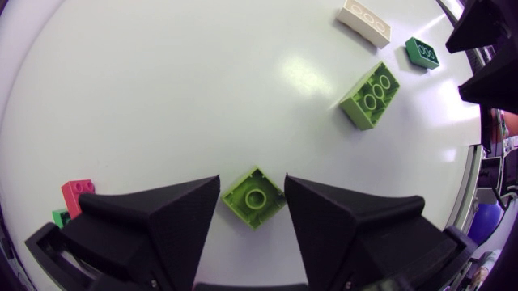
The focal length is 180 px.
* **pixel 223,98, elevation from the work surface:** 0.0 cm.
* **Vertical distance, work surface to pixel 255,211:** 1.7 cm.
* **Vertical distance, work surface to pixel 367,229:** 9.4 cm.
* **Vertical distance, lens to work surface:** 13.6 cm.
